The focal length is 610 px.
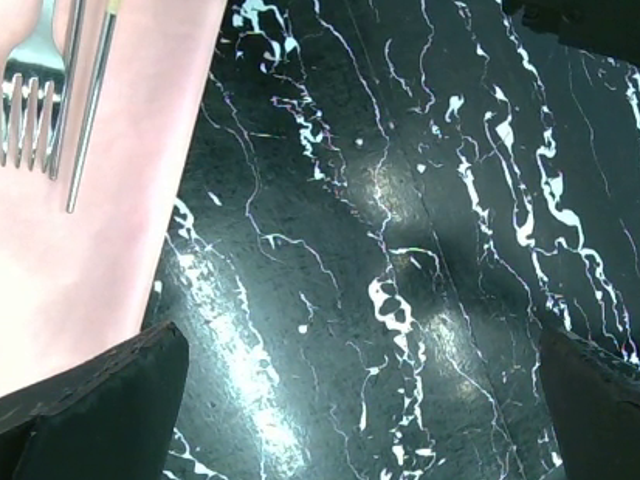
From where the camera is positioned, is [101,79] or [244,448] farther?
[244,448]

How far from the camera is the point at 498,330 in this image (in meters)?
0.43

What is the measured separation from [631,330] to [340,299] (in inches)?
10.74

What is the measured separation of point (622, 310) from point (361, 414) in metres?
0.25

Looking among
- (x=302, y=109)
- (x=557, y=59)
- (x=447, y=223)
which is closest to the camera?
(x=302, y=109)

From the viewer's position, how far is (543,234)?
0.45 metres

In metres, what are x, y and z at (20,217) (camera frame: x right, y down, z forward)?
(-0.151, -0.011, 0.319)

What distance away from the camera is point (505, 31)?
445mm

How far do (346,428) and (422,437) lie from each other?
0.06m

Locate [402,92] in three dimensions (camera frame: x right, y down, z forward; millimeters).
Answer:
(56, -100, 409)

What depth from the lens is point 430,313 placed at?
1.352 ft

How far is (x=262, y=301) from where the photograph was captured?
0.37 meters

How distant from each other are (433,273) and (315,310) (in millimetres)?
90

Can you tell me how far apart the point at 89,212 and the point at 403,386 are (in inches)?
8.78

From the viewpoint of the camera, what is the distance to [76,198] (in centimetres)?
32.9

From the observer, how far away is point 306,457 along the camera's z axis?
375 mm

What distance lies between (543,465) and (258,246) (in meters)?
0.28

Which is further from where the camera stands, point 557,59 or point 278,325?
point 557,59

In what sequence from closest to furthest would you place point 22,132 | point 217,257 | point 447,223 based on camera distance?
1. point 22,132
2. point 217,257
3. point 447,223

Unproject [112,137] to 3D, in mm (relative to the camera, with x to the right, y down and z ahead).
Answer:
(-111, -55, 336)

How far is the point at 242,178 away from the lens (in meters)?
0.37

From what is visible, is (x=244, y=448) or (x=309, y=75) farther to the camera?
(x=309, y=75)

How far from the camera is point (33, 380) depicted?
0.32 metres
